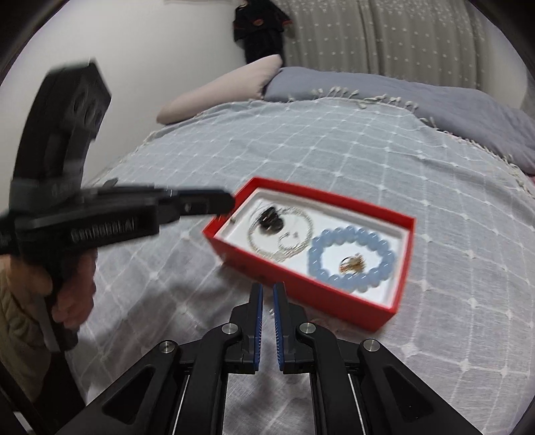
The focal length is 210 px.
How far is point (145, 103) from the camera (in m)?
1.068
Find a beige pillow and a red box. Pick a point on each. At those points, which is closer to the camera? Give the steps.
Beige pillow: pixel (244, 83), depth ≈ 70.3 cm
Red box: pixel (370, 316), depth ≈ 12.8 cm
Comparison: 12.8 < 70.3
Answer: red box
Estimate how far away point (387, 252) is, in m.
0.152
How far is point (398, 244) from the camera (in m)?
0.153
